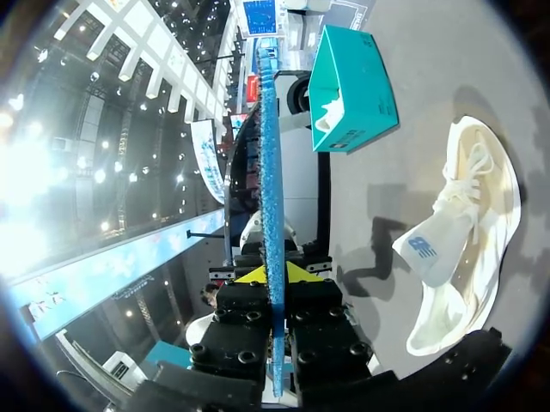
Prompt: Depth of the surface at [288, 159] from the viewer? Measure in meters.
Response: 2.62 m or so.

Prompt: How far is it from the surface at [351, 127] over to the surface at [212, 53]? Measure in meters.
Response: roughly 9.39 m

Prompt: What depth does the camera see the surface at [423, 182] at? Measure in meters.
Response: I'd estimate 0.26 m.

Prompt: What depth does the camera see the surface at [129, 240] at? Measure in meters.
Response: Roughly 3.93 m from the viewpoint.

